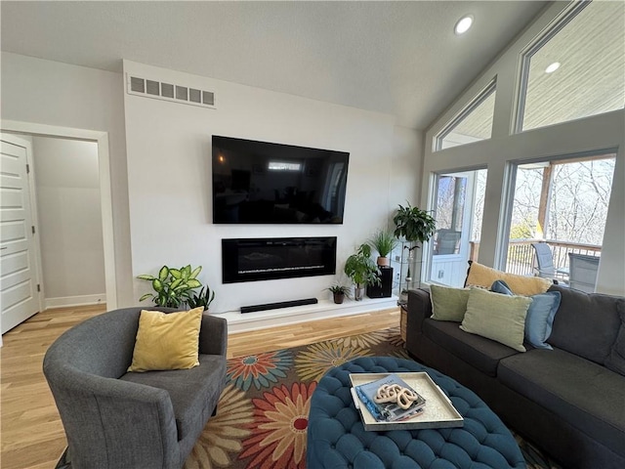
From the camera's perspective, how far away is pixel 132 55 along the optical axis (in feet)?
8.57

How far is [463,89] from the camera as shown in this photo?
3760 mm

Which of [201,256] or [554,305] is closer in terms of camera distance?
[554,305]

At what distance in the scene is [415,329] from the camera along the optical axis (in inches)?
101

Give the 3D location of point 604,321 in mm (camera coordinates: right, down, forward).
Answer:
(2012, 603, 1811)

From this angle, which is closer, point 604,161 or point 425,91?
point 604,161

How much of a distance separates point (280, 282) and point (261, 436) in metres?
1.98

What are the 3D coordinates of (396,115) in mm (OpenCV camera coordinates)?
(1290, -1812, 4008)

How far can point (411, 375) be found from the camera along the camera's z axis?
1556 mm

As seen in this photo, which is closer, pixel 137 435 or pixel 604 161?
pixel 137 435

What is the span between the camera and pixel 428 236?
4094 mm

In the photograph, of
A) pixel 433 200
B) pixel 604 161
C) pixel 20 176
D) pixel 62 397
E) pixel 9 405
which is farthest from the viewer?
pixel 433 200

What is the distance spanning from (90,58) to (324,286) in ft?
12.1

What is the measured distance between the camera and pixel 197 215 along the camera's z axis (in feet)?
10.0

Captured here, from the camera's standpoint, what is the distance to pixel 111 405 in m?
1.12

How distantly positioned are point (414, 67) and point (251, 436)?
4.05 metres

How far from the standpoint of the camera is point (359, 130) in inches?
149

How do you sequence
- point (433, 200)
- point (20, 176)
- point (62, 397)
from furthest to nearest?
point (433, 200)
point (20, 176)
point (62, 397)

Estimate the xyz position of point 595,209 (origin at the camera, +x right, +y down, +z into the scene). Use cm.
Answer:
(282, -25, 261)

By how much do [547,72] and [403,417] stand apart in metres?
3.93

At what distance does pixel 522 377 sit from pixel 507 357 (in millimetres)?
190

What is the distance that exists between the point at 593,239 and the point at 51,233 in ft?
20.8

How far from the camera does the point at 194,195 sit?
3016mm
